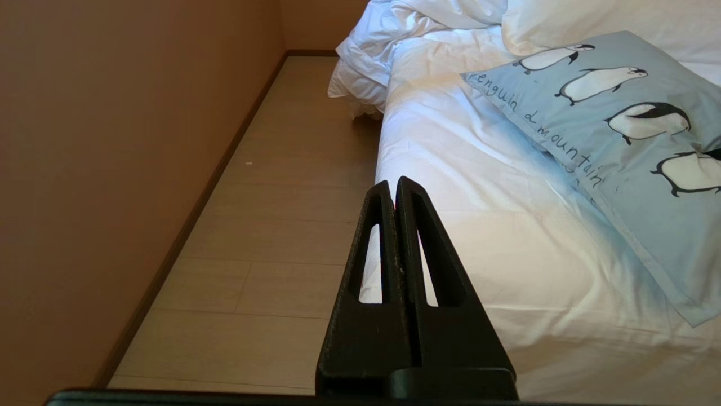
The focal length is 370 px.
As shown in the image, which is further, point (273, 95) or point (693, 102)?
point (273, 95)

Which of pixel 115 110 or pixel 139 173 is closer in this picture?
pixel 115 110

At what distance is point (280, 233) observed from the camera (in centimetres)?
131.8

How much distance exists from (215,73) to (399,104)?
1.010 metres

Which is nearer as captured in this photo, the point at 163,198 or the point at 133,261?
the point at 133,261

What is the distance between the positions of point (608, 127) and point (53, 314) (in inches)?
44.62

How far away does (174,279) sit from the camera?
1173 mm

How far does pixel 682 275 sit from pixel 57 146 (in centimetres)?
112.1

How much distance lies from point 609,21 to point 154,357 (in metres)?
1.525

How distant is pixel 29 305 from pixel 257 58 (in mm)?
1599

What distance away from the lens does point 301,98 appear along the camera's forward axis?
205.2 cm

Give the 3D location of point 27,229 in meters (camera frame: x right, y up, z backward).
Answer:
(-0.680, -0.046, -0.724)

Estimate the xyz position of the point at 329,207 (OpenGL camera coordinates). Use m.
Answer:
(-0.125, -0.002, -1.411)

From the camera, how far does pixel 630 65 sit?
1.912 ft

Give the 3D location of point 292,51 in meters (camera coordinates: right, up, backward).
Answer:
(-0.493, 1.090, -2.541)

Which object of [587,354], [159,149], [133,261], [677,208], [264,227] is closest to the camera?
[677,208]

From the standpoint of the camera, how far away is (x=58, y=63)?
78.4cm

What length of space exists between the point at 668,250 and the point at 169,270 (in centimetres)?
127.4

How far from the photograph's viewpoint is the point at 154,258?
3.709ft

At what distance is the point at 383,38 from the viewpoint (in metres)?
1.152

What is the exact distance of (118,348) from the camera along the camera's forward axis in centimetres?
98.0

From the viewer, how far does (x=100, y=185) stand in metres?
0.911

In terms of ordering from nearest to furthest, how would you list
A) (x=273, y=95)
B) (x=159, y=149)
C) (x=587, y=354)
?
(x=587, y=354) < (x=159, y=149) < (x=273, y=95)
